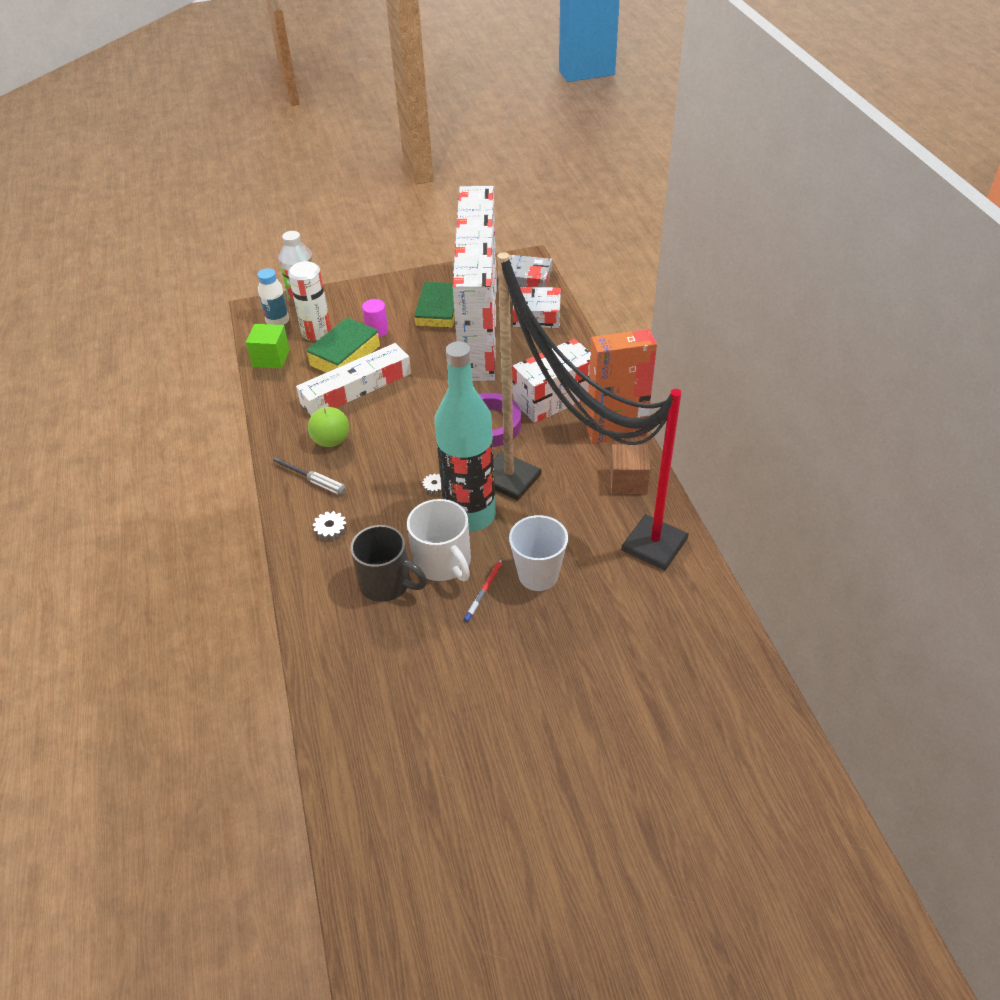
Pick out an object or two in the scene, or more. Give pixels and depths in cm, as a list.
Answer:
- box (542, 305): 168.7 cm
- can (309, 300): 162.8 cm

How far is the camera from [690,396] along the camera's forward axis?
200.1 centimetres

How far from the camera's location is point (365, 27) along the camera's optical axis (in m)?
4.873

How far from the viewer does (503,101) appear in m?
4.257

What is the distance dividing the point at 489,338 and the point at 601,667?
59.3 cm

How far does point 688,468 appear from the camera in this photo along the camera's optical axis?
2.102 metres

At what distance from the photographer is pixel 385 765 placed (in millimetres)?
1133

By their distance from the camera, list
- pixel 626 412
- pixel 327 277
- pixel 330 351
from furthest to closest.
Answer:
pixel 327 277
pixel 330 351
pixel 626 412

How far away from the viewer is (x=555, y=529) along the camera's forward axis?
1289 mm

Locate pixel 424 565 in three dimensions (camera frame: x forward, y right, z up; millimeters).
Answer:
(1303, -103, -89)

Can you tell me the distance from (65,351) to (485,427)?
92.48 inches

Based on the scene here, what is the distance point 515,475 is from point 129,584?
55.80 inches

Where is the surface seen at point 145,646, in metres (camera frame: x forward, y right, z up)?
(2.307, -0.854, -0.353)

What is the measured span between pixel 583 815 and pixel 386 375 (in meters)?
0.812

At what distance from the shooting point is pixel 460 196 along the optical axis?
5.424 ft

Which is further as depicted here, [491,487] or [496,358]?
[496,358]

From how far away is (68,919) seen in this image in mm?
1871

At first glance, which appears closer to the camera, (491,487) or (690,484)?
(491,487)
